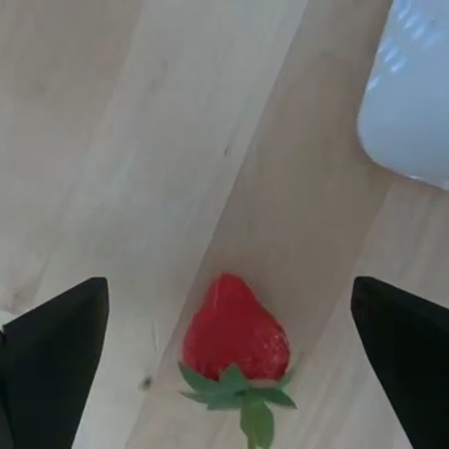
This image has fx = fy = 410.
What is the depth value of the single red strawberry seen at column 233, row 331? No need to be exact.
Answer:
0.11 meters
If the end effector should aim straight at the single red strawberry seen at column 233, row 331, what in-plane move is needed? No need to be exact.
Answer:
left 0.00 meters / down 0.01 meters
